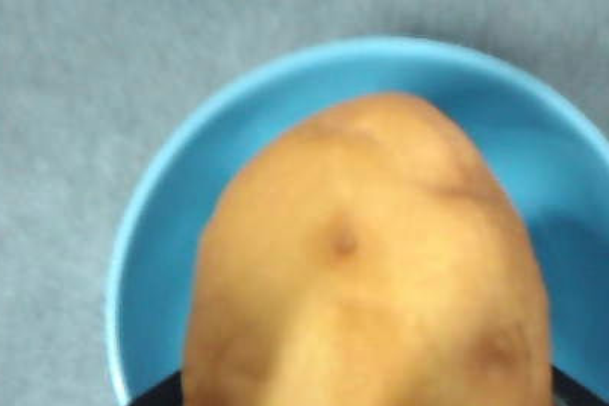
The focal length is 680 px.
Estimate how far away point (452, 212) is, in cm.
9.4
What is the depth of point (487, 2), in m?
0.20
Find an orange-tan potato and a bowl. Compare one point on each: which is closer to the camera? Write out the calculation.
Orange-tan potato: at (367, 346), depth ~ 8.3 cm
Bowl: at (594, 258), depth ~ 16.8 cm
Comparison: 8.3 < 16.8
Closer: orange-tan potato
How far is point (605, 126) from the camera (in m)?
0.20
